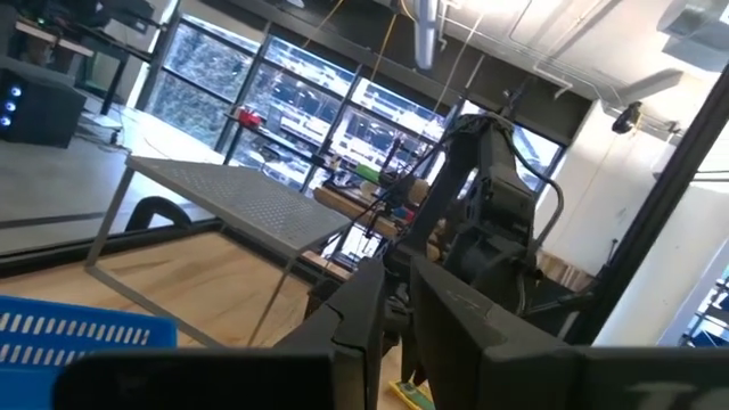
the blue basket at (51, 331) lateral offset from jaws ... 26.6cm left
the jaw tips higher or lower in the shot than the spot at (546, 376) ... higher
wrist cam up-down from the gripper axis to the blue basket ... 14.0cm down
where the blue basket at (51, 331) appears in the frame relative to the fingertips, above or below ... below
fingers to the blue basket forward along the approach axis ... 14.6cm
